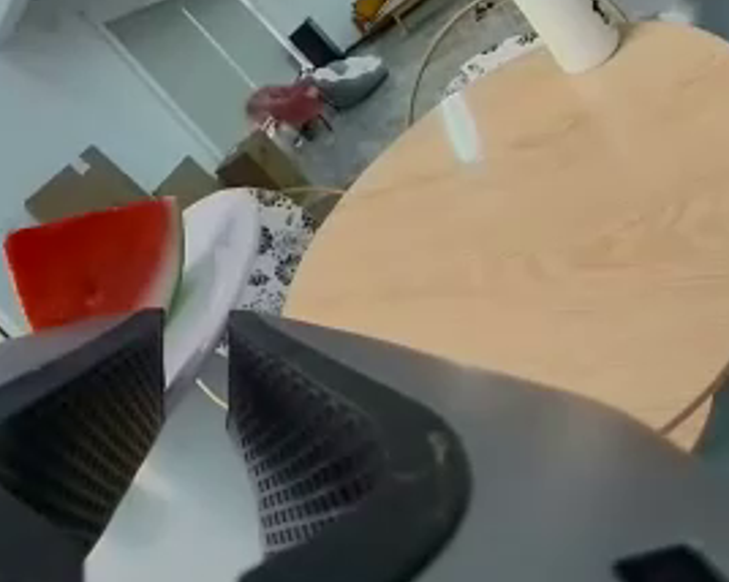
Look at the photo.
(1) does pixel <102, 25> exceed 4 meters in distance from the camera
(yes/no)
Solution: No
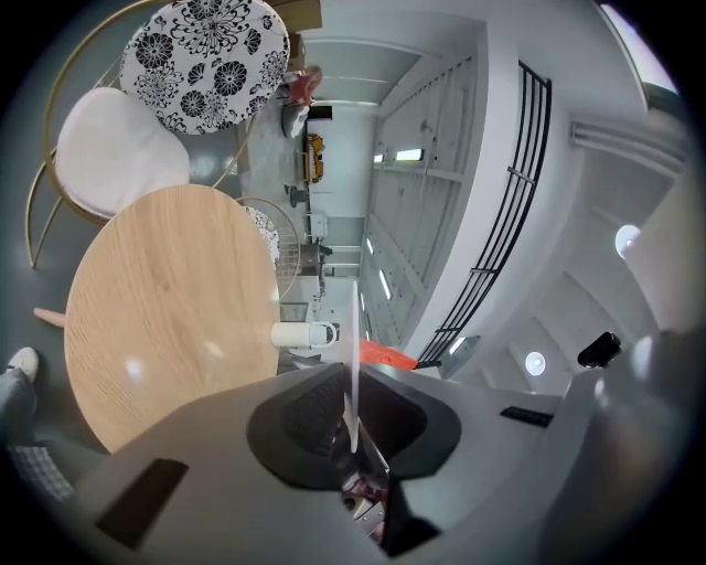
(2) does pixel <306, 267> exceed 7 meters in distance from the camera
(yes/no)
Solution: No
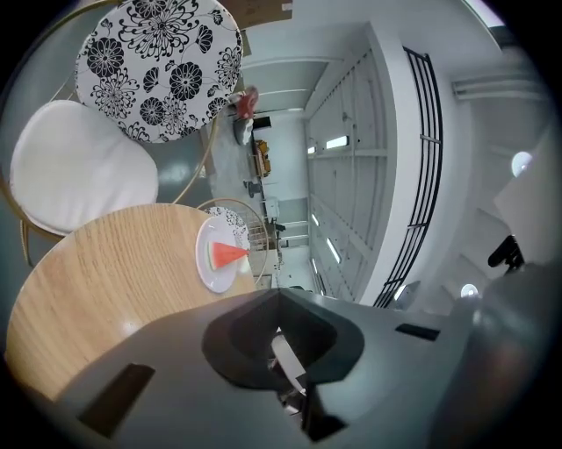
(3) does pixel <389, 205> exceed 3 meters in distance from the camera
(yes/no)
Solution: No
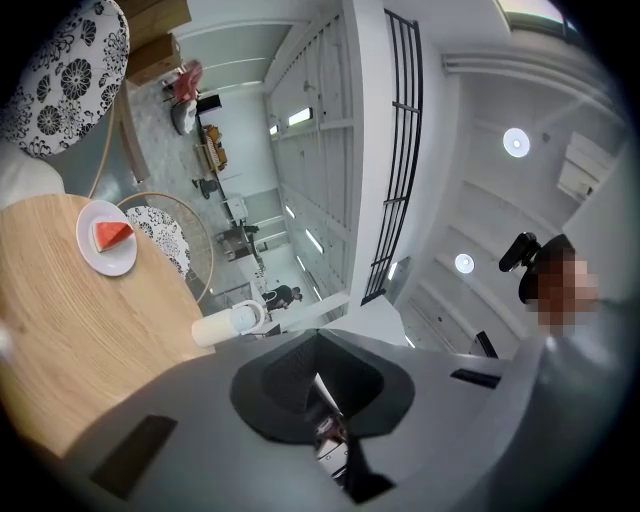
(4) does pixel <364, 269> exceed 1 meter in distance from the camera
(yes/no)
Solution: Yes
